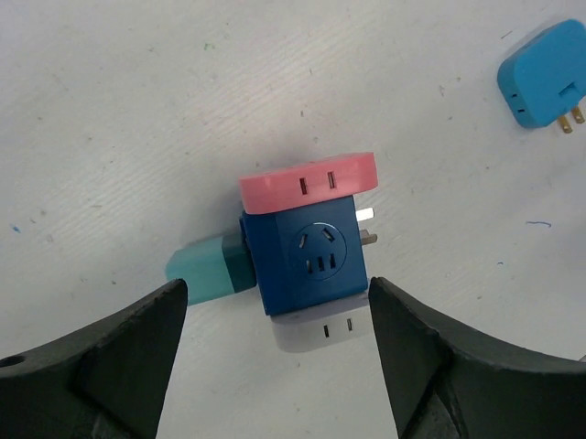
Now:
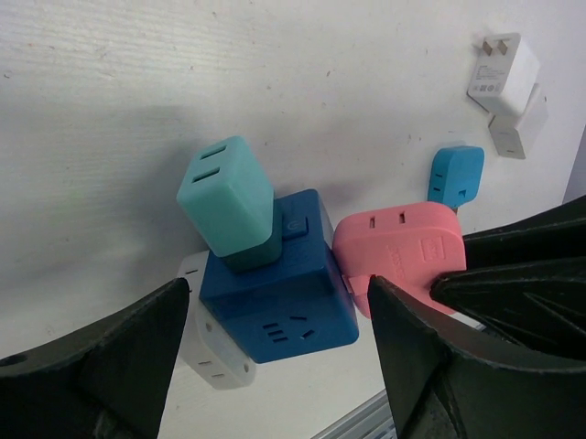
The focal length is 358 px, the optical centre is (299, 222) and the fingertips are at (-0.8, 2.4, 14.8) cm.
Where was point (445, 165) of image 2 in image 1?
[512, 82]
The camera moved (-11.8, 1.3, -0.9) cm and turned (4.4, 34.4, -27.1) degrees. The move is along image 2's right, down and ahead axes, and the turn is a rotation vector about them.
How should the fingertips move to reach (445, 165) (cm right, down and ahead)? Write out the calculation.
In image 1: (512, 82)
Lens distortion: small
Without the rotation = (512, 82) rotated by (-4.4, -34.4, 27.1) degrees = (307, 179)
Shift in x = 307 - 445 = -138 px
Pixels from centre = 307 - 299 = 8 px
Depth = (focal length × move right - pixels from centre × move ahead) / shift = (358 × (-11.8) - 8 × (-0.9)) / (-138) = (-4224.4 - (-7.2)) / (-138) = -4217.2 / (-138) = 30.6 cm
Right of the camera ≈ 12.6 cm
Down from the camera ≈ -4.8 cm
Offset = (right, down, depth) - fingertips = (12.6, -4.8, 30.6) - (-0.8, 2.4, 14.8) = (13.4, -7.2, 15.8) cm
Between the fingers? no
